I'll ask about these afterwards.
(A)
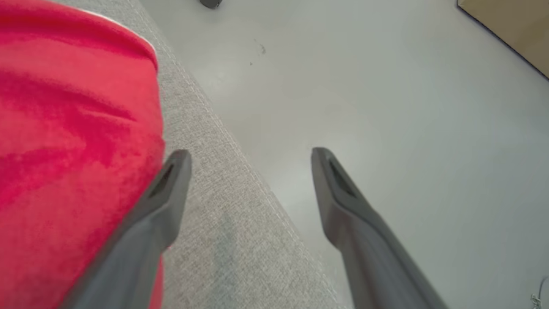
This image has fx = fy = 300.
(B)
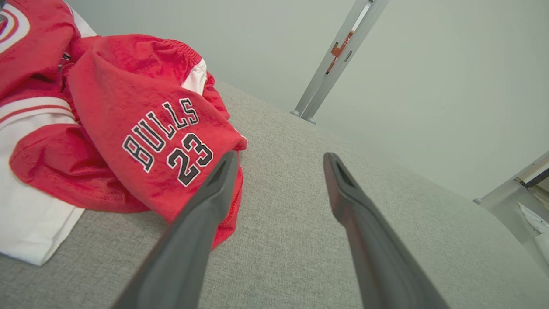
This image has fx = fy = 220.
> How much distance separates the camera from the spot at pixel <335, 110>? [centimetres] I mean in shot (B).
About 78.1cm.
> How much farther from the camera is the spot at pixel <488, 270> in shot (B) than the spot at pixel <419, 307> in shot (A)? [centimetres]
27.4cm.
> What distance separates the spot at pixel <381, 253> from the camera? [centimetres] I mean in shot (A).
About 7.1cm.
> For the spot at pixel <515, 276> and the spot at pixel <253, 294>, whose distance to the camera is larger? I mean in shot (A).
The spot at pixel <515, 276>.
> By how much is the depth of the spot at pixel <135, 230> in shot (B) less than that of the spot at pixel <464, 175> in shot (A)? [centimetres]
57.9cm.
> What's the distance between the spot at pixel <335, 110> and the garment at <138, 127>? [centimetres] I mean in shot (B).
About 72.7cm.
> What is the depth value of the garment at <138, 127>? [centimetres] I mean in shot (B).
About 14.4cm.
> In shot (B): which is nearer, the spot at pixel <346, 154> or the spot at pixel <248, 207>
The spot at pixel <248, 207>.
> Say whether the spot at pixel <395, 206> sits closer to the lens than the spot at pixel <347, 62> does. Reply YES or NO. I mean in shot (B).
YES.
